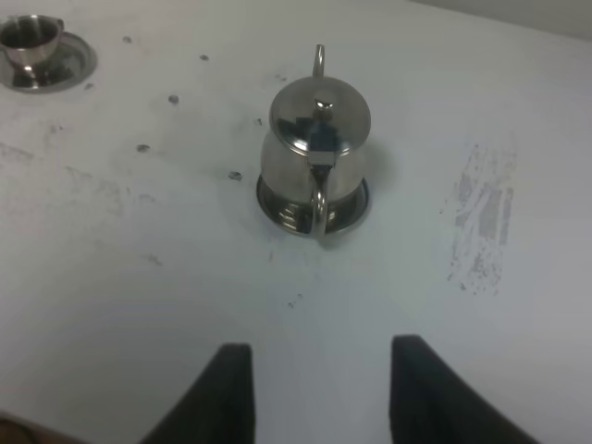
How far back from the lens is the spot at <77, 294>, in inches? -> The camera is 15.9 in from the spot at <77, 294>.
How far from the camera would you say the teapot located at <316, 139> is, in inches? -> I'd say 15.3 in.
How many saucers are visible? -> Two saucers.
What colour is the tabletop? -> The tabletop is white.
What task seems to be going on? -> The gripper seems to be handling or arranging a metal tea set on the table.
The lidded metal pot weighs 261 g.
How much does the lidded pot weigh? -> 261 g
